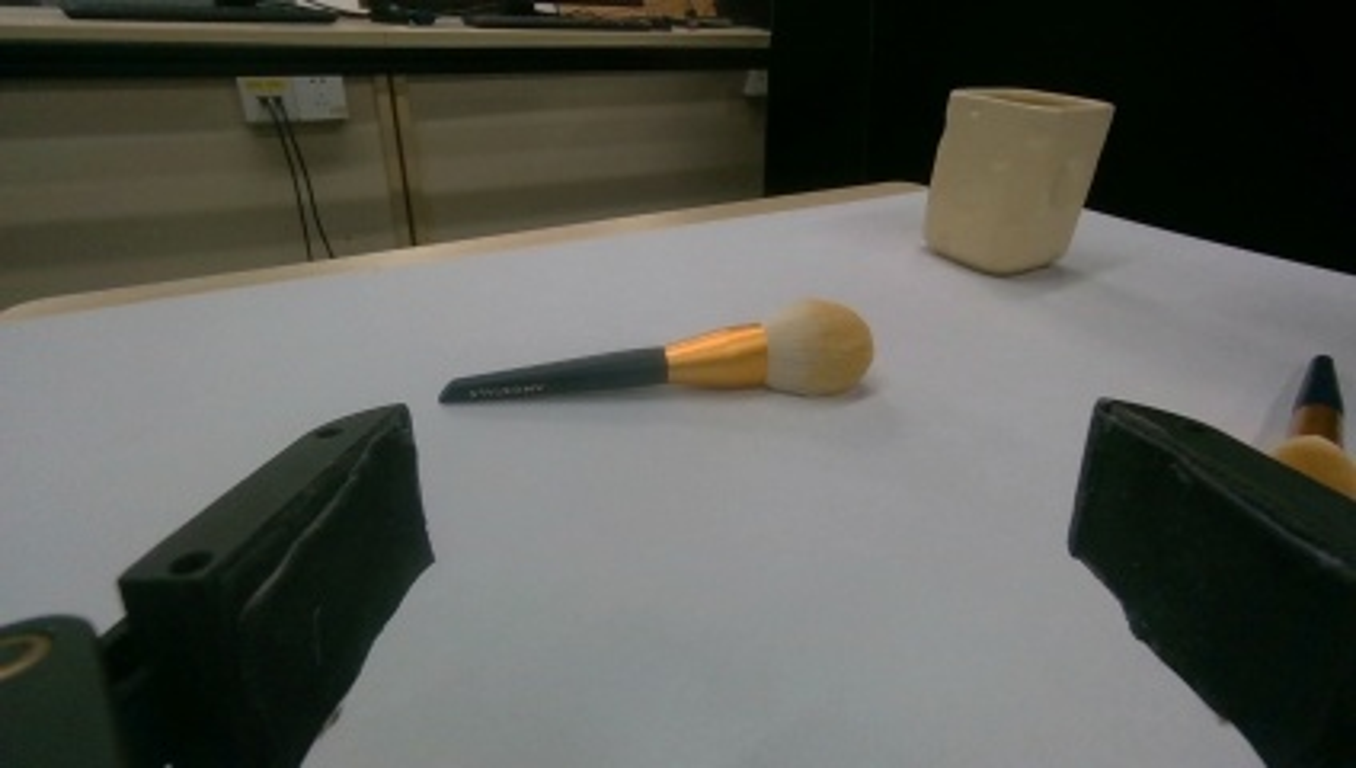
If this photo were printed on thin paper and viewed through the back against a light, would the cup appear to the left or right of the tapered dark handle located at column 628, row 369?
left
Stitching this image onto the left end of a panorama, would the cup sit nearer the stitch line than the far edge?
yes
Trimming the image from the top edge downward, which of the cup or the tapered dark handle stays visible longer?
the tapered dark handle
